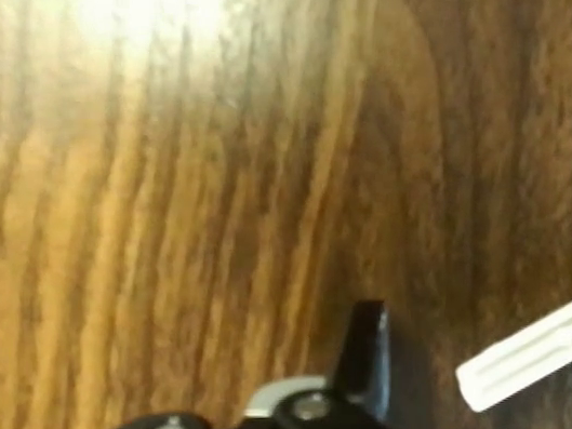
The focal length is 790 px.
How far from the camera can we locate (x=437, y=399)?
16.4 centimetres

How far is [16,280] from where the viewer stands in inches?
6.20

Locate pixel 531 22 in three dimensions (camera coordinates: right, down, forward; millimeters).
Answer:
(48, -38, 153)

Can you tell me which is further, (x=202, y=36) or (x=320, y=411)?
(x=202, y=36)

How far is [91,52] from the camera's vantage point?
15.2 centimetres

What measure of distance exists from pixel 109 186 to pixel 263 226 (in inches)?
1.12

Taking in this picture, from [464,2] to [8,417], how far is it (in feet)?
0.384

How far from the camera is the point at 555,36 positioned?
0.504 feet

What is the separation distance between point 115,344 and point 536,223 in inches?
3.41

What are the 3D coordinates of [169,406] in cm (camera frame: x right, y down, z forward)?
(-2.2, 3.8, 16.2)

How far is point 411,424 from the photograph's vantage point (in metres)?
0.164

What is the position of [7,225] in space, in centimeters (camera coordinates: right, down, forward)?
(-4.9, 0.2, 15.6)

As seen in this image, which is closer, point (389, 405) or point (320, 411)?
point (320, 411)

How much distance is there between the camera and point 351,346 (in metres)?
0.135

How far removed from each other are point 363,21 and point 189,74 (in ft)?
0.110

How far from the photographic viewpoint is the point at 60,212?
15.6 cm

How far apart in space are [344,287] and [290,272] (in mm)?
11

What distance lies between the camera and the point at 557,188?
15.8 centimetres

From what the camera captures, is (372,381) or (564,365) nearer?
(372,381)

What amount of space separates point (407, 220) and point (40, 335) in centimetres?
7.2

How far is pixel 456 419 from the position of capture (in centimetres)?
16.5
